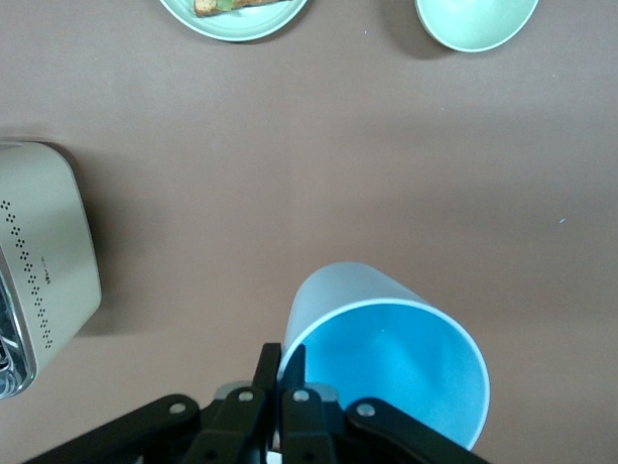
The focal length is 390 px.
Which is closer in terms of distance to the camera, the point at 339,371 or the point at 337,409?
the point at 337,409

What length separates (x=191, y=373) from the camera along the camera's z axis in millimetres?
620

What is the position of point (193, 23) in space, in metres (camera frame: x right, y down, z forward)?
(-0.132, -0.237, 0.441)

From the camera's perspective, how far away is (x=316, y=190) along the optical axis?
20.79 inches

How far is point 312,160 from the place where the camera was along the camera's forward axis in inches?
20.26

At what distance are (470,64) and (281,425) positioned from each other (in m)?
0.504

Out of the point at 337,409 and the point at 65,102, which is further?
the point at 65,102

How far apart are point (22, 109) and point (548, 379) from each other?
876mm

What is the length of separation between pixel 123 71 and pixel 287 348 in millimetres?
461

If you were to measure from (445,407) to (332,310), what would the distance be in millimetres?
69

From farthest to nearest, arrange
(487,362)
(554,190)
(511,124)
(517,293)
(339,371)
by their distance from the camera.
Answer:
(487,362)
(517,293)
(554,190)
(511,124)
(339,371)

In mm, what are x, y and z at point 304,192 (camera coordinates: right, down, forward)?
(-6, -54, 528)

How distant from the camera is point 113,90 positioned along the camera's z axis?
1.557 ft

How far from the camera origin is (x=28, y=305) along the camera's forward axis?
1.283 ft

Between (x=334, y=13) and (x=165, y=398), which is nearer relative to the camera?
(x=165, y=398)

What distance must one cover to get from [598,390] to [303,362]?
0.754m

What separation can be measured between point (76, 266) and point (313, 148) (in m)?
0.330

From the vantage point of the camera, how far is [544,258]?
0.577 meters

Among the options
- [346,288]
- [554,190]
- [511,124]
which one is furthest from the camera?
[554,190]

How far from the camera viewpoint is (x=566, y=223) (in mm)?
560

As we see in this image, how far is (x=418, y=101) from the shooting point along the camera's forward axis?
495 millimetres

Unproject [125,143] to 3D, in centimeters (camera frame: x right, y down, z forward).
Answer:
(-23.5, -11.3, 49.7)

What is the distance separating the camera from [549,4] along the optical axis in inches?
18.27
